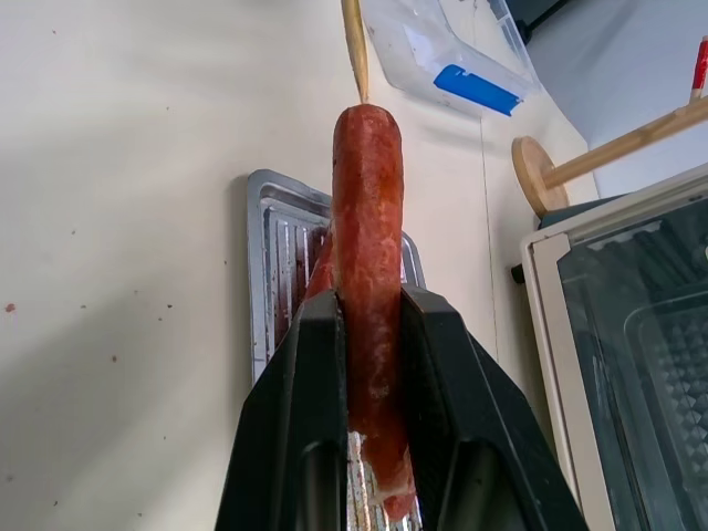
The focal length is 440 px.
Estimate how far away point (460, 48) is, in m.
0.34
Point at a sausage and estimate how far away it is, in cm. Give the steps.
Location: (367, 160)
Edge pixels: (364, 104), (378, 488)
Size in the image = sqrt((378 - 364)^2 + (488 - 104)^2) = 384 px
True size ≈ 8.1 cm
Distance from the camera = focal length * true size / size in the image = 440 * 8.1 / 384 = 9.3 cm
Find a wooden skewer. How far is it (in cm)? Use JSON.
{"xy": [357, 65], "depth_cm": 12.1}
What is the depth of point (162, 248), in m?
0.17
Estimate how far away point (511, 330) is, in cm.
36.5
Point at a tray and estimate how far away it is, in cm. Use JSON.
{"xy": [289, 212], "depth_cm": 21.7}
